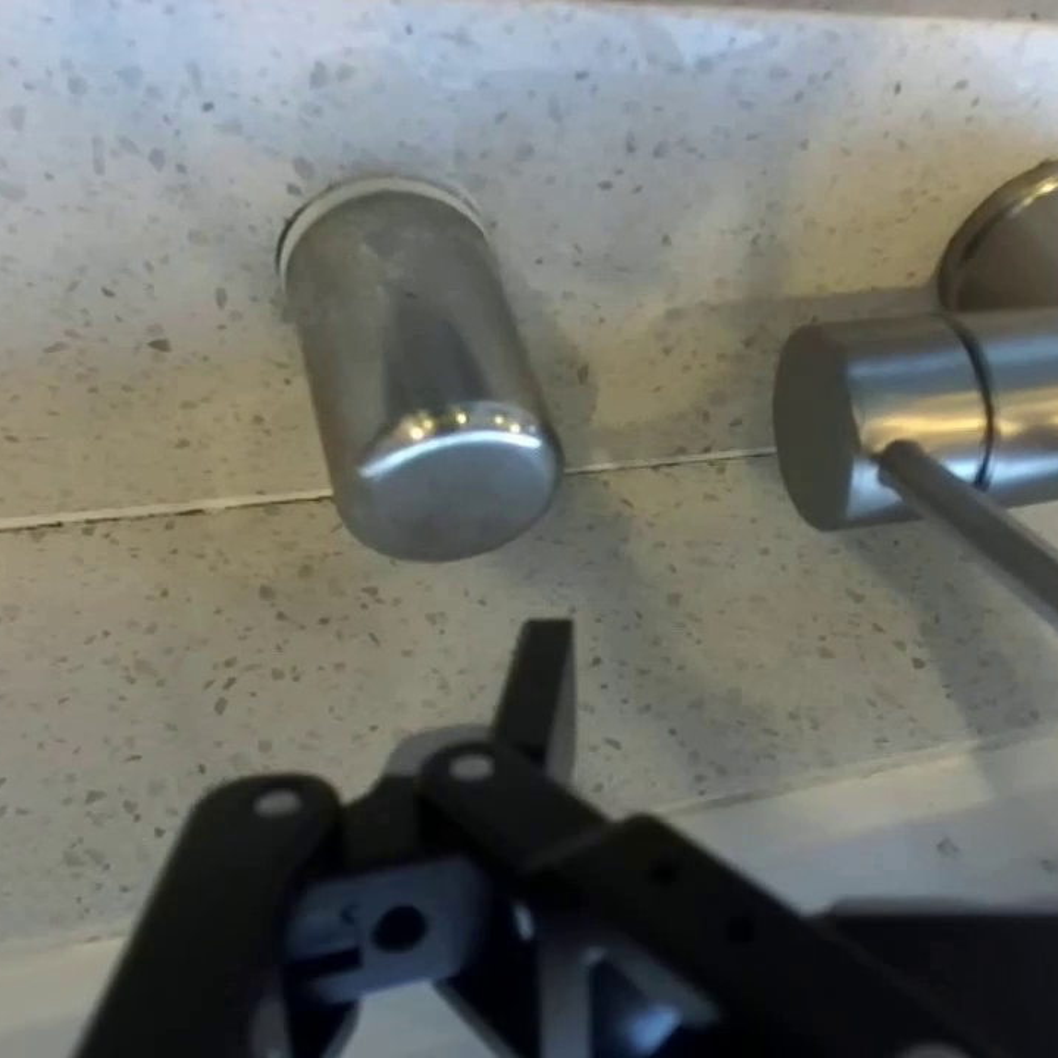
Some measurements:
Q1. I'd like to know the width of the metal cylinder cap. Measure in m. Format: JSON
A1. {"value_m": 0.04}

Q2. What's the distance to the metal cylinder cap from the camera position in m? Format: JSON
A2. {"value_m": 0.19}

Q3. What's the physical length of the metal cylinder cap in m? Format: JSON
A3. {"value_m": 0.08}

